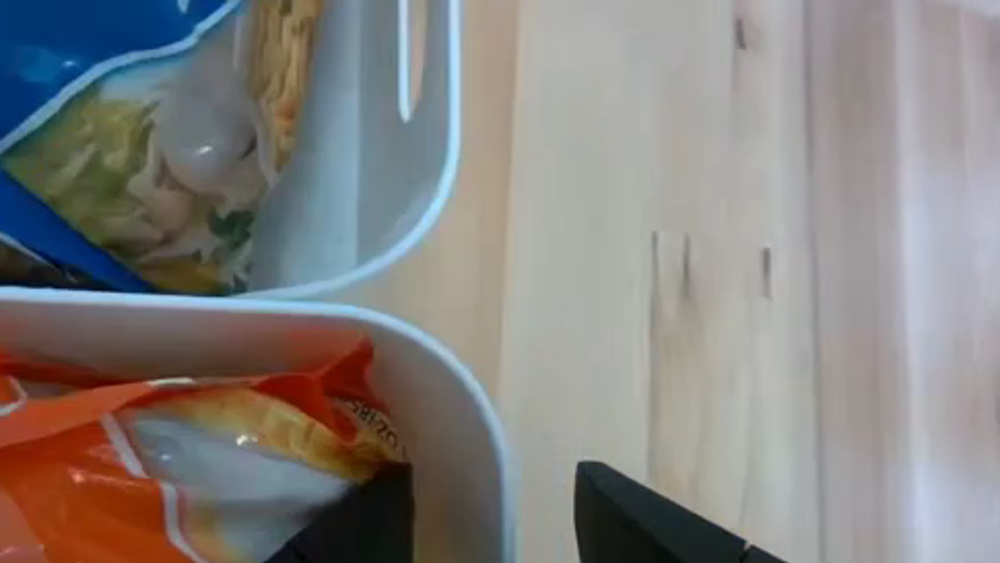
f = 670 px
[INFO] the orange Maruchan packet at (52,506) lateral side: Left
